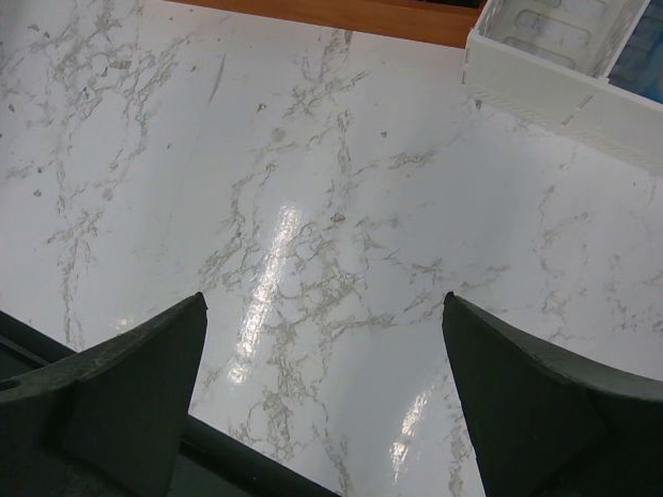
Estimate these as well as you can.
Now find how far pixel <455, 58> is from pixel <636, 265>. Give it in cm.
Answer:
22
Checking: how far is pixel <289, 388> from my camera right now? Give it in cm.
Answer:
38
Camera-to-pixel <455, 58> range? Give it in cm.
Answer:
35
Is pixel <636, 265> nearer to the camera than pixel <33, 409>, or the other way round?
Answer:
pixel <33, 409>
